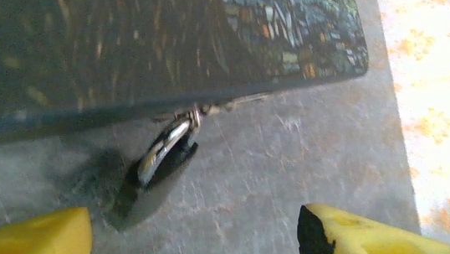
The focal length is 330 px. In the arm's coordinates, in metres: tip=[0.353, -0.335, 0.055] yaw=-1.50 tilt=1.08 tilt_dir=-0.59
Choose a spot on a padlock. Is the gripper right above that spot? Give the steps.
Padlock: pixel (165, 153)
Spot straight below the gripper: (128, 220)
Gap right in the image ≈ -0.008 m (measured in the arm's xy plane; from this camera angle, the point appears right of the landing spot)
Gap up in the image ≈ 0.019 m
Image right, in the arm's axes = (cos(yaw), sin(yaw)) = (cos(-1.50), sin(-1.50)) = (0.071, -0.997)
Image up, in the arm's axes = (-sin(yaw), cos(yaw)) = (0.997, 0.071)
Move = gap right × image right + gap up × image up = -0.008 × (0.071, -0.997) + 0.019 × (0.997, 0.071) = (0.018, 0.009) m
Goal = tip + move = (0.353, -0.335) + (0.018, 0.009) = (0.371, -0.326) m
Distance to move = √(0.018² + 0.009²) = 0.02012 m
Lined up (within 0.02 m)? 0.02012 ≥ 0.02, so no
